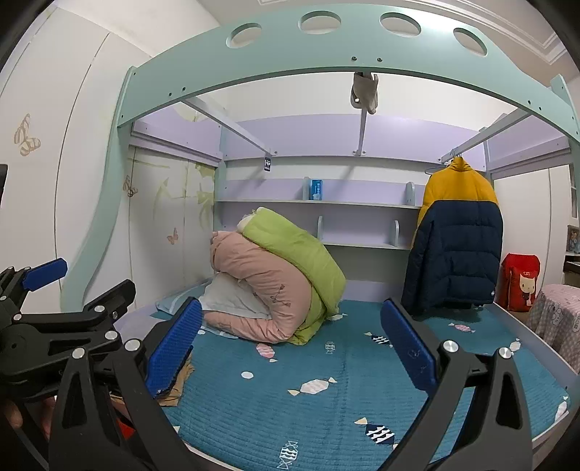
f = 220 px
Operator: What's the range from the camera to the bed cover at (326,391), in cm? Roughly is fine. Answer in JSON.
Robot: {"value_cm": 61}
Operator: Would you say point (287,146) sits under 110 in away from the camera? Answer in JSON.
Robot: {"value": true}
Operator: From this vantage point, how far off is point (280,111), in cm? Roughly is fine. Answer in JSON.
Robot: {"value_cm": 138}
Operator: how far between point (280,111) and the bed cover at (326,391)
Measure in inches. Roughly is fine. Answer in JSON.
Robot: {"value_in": 63}
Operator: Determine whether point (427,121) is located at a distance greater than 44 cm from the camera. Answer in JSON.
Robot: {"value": true}
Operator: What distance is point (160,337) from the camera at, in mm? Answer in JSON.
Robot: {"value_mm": 74}
